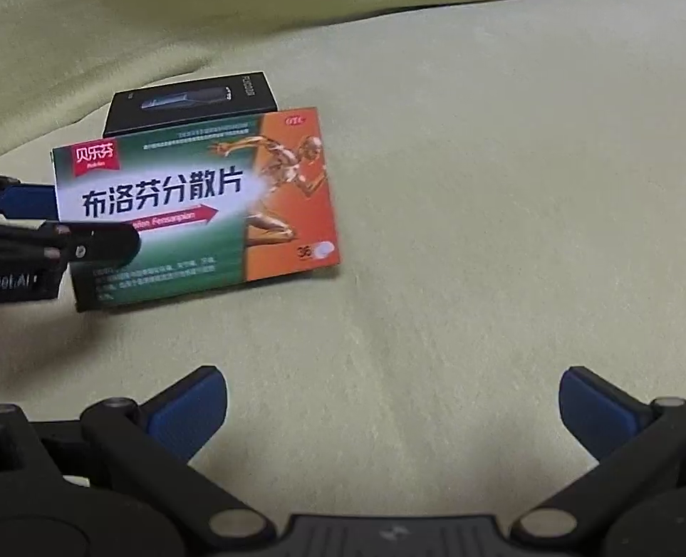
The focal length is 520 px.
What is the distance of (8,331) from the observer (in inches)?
10.32

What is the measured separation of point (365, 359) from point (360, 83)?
25.3cm

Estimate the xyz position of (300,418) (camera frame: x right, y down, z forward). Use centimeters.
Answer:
(-1.8, 5.9, 21.8)

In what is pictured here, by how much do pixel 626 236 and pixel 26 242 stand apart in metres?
0.29

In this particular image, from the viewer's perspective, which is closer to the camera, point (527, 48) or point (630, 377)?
point (630, 377)

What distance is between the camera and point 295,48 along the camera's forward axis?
46.7 centimetres

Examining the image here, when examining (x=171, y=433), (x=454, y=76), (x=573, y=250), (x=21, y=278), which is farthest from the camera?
(x=454, y=76)

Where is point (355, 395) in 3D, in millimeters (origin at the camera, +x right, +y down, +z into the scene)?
(5, 50, 223)

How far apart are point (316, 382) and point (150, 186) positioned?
0.12 metres

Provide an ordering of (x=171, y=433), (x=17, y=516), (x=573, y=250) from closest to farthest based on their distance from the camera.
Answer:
(x=17, y=516) → (x=171, y=433) → (x=573, y=250)

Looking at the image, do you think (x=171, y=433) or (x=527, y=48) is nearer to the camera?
(x=171, y=433)

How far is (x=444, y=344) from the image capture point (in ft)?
0.77

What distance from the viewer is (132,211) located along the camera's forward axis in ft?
0.80

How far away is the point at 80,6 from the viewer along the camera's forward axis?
1.314ft

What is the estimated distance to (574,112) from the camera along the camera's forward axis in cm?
33.9

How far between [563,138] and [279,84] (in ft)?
0.76

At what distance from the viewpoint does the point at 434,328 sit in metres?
0.24

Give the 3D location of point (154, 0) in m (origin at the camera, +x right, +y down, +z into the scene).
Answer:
(-0.183, -0.258, 0.430)

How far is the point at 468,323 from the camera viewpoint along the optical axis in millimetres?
240

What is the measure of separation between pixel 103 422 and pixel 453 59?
0.41 m

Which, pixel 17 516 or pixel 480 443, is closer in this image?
pixel 17 516

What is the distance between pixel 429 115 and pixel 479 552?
342 millimetres

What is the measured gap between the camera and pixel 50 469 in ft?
0.22
